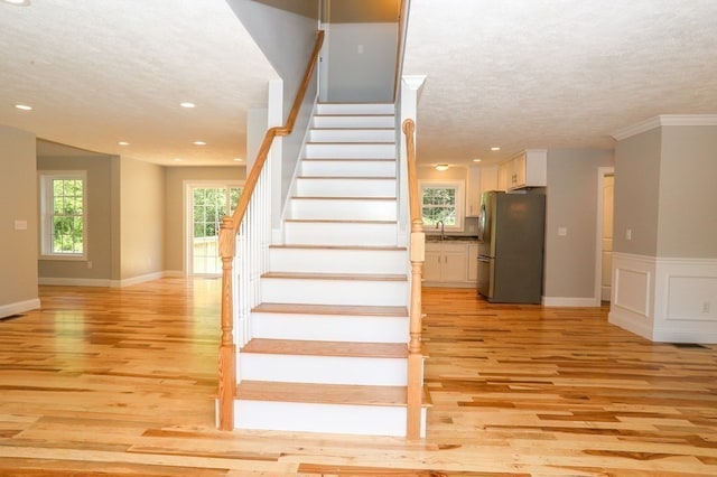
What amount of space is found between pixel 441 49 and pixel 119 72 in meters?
2.48

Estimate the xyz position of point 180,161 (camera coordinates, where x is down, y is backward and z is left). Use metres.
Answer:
(-1.53, -8.46, 3.55)

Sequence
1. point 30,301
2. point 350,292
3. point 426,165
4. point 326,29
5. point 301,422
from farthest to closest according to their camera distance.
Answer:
point 426,165, point 326,29, point 30,301, point 350,292, point 301,422

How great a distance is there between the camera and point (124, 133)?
573cm

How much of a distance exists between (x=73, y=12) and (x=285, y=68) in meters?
1.61

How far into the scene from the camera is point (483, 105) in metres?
4.14

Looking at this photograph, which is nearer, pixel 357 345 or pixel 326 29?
pixel 357 345

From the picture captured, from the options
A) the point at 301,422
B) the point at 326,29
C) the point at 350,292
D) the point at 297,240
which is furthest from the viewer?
the point at 326,29

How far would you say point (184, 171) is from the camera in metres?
9.14

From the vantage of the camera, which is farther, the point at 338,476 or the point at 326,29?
the point at 326,29

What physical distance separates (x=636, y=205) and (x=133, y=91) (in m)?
5.44

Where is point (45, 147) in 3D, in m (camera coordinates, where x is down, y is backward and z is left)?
(-1.54, -7.15, 5.28)

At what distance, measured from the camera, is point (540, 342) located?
4457 mm

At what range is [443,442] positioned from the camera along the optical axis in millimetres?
2375

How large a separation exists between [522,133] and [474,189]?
2.94 metres

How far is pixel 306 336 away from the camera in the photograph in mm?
2891

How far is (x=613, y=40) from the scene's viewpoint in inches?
103

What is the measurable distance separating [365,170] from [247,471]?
3068mm

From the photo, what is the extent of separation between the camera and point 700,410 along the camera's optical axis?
111 inches

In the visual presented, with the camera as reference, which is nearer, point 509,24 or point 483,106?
point 509,24

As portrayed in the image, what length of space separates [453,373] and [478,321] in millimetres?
2012

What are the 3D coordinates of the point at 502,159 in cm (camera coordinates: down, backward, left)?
(-140, -749, -255)

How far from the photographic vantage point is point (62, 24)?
2518 millimetres
